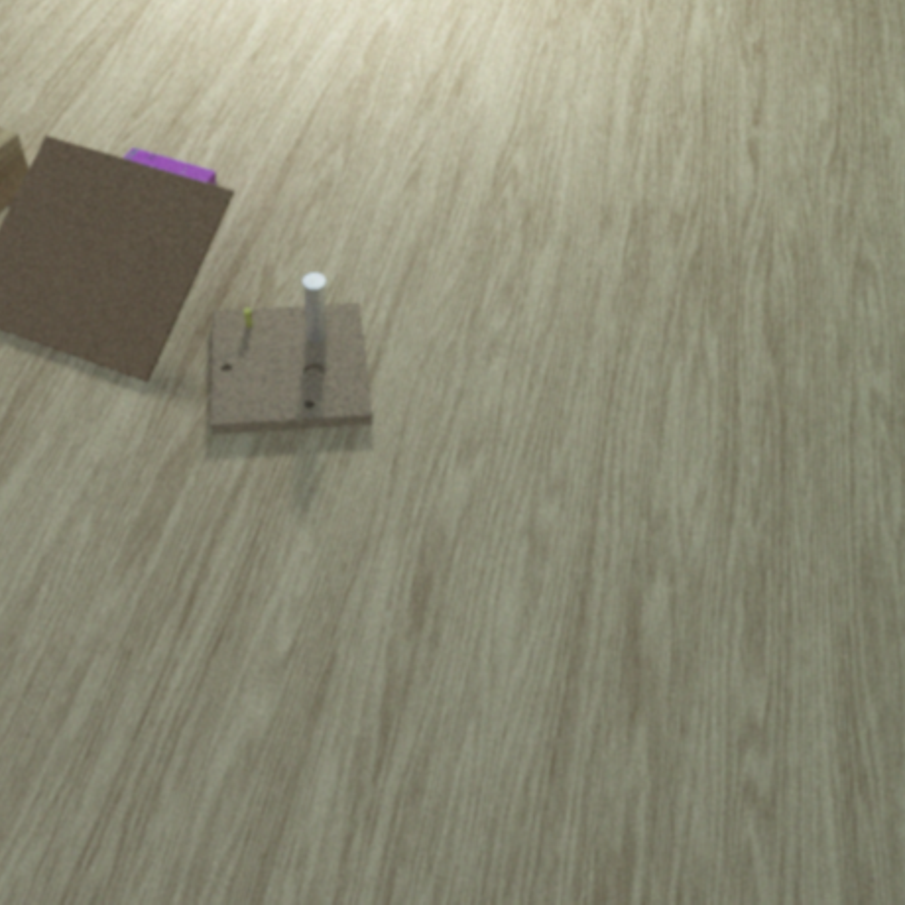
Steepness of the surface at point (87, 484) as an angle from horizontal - 0 deg
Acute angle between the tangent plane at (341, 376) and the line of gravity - 90 deg
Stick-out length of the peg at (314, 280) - 4 centimeters
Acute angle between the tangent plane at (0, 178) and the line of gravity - 0 deg
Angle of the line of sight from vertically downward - 38 deg
